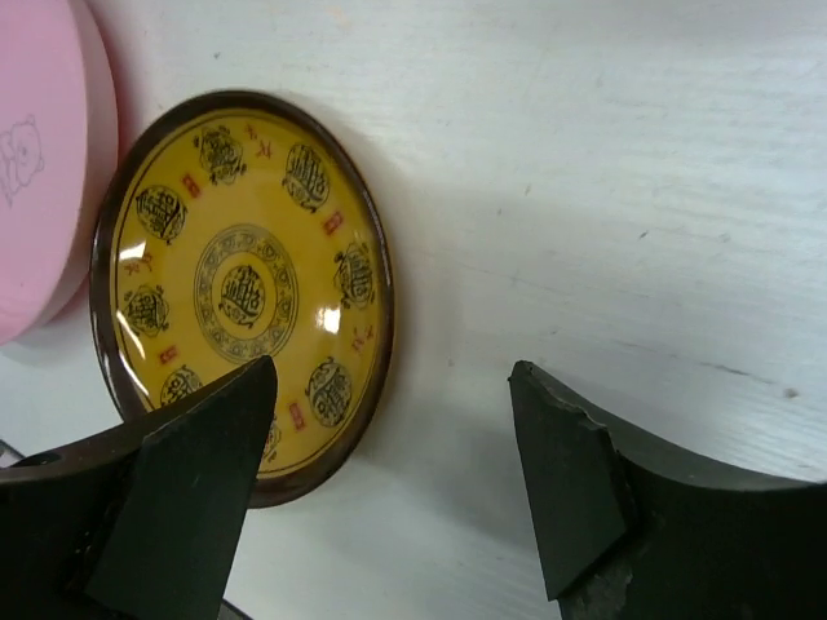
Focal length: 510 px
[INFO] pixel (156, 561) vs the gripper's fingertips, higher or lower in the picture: lower
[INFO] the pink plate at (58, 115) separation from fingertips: 9.0 in
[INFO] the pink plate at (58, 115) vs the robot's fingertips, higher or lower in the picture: higher
